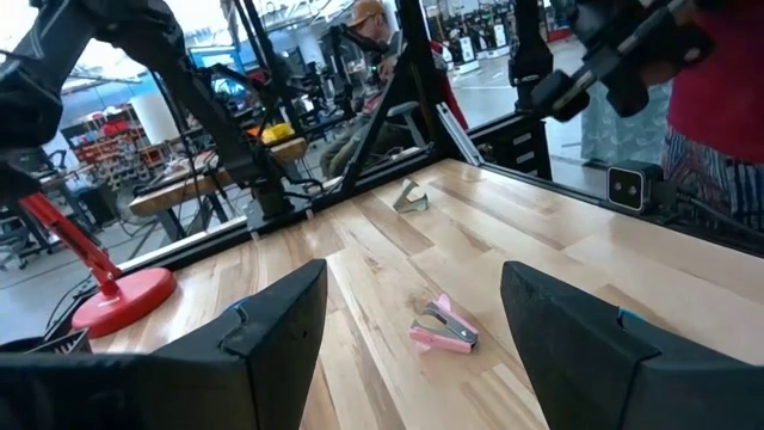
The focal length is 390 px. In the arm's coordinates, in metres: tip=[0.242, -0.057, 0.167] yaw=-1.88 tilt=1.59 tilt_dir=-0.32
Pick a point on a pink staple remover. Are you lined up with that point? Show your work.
Pink staple remover: at (455, 338)
Spot straight below the gripper: below the image
Error right in the image ≈ 0.002 m
Error up in the image ≈ 0.176 m
Image right, in the arm's axes = (cos(yaw), sin(yaw)) = (cos(-1.88), sin(-1.88)) = (-0.304, -0.953)
Image up, in the arm's axes = (-sin(yaw), cos(yaw)) = (0.953, -0.304)
Move = error right · image right + error up · image up = 0.002 · (-0.304, -0.953) + 0.176 · (0.953, -0.304) = (0.167, -0.055) m
New position = tip + move = (0.242, -0.057) + (0.167, -0.055) = (0.409, -0.112) m
Distance to move = √(0.167² + (-0.055)²) = 0.176 m
Lined up (within 0.02 m)? 0.176 ≥ 0.02, so no
